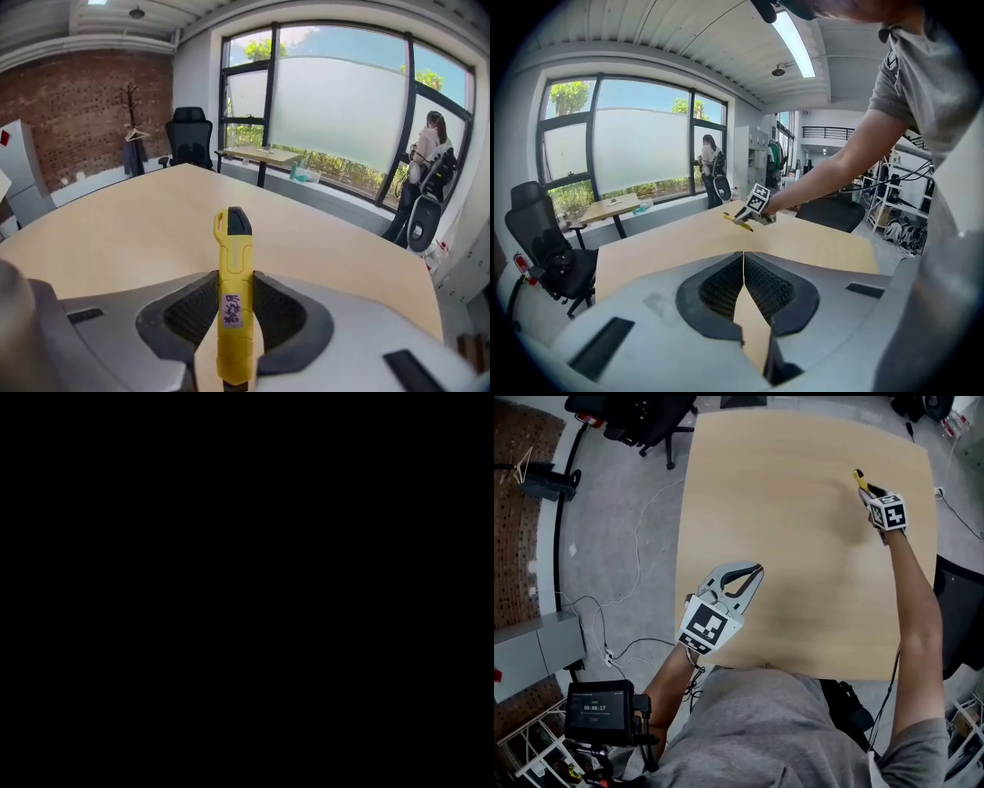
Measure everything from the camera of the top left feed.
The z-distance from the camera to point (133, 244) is 8.3 in.
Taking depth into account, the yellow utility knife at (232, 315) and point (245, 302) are 0.6 in apart.
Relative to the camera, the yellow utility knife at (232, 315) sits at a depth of 3.3 in.
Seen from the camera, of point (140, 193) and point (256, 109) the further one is point (256, 109).
